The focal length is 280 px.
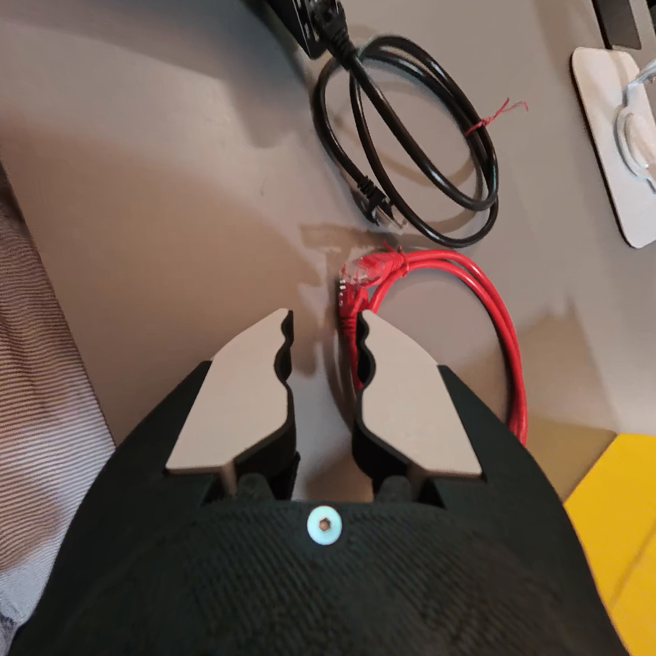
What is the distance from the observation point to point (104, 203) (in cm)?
12.6

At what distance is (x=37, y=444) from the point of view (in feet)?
0.547

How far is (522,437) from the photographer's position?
20.3cm

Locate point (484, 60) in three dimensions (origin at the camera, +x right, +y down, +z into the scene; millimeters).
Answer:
(137, -232, 249)

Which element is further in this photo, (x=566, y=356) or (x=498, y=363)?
(x=566, y=356)

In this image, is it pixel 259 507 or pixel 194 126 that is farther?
pixel 194 126

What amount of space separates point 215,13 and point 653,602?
15.42 inches

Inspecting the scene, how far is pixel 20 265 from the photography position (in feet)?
0.612

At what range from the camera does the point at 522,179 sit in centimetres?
25.4

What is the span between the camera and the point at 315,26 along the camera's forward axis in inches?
5.60

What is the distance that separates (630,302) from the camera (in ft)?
1.012

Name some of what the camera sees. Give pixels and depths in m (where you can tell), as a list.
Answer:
- smooth grey table (152,210): 0.134 m
- coiled red ethernet cord (497,320)

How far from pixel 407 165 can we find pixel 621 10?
0.481 meters

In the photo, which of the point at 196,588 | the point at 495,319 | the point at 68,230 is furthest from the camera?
the point at 495,319

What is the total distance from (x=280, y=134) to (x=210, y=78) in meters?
0.043

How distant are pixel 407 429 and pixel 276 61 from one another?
21.1 cm

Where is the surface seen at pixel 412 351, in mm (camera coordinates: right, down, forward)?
(30, 9, 101)

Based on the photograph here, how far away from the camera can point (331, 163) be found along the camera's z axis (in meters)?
0.176
